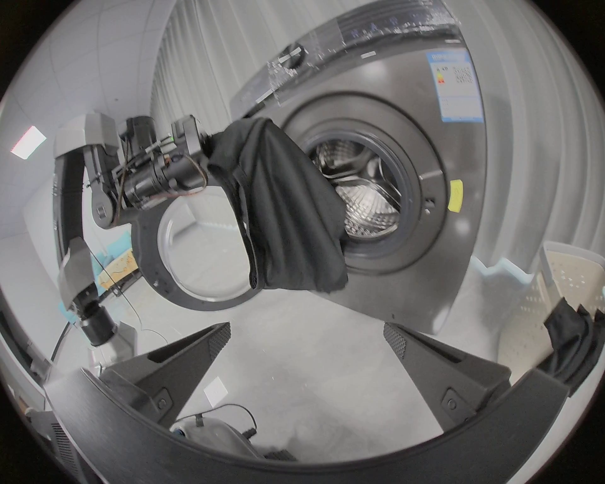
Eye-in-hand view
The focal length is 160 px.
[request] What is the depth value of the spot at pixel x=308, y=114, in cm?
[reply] 30.0 centimetres or so.
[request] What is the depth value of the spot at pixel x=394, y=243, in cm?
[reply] 35.3 centimetres or so.
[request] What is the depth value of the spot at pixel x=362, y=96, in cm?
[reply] 21.8 centimetres or so.
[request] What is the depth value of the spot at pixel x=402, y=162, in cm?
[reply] 25.2 centimetres or so.
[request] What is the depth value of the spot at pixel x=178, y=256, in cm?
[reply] 36.6 centimetres or so.
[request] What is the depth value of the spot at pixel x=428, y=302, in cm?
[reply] 36.4 centimetres or so.
